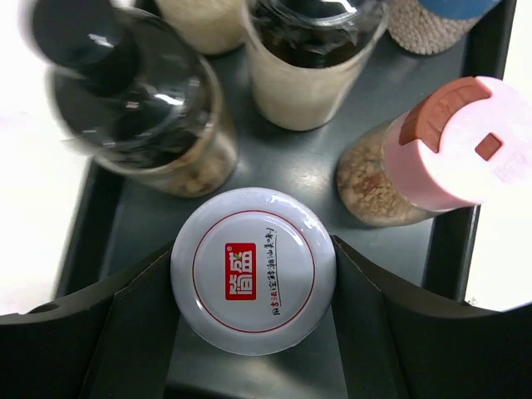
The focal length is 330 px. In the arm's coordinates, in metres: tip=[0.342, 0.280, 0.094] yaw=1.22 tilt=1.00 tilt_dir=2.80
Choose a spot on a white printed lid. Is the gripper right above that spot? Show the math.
White printed lid: pixel (253, 269)
Where the gripper would land: (256, 244)
Error right in the picture: about 0.001 m
Error up in the picture: about -0.008 m
Picture right, in the arm's axes = (cos(yaw), sin(yaw)) = (cos(1.22), sin(1.22)) = (0.344, 0.939)
Picture up, in the arm's axes = (-sin(yaw), cos(yaw)) = (-0.939, 0.344)
Move = error right * picture right + error up * picture up = 0.001 * (0.344, 0.939) + (-0.008) * (-0.939, 0.344) = (0.008, -0.002) m
New position = tip + move = (0.342, 0.280) + (0.008, -0.002) = (0.350, 0.278) m
Length of the move = sqrt(0.008^2 + (-0.002)^2) = 0.008 m
Lined up (within 0.02 m)? 0.008 < 0.02, so yes
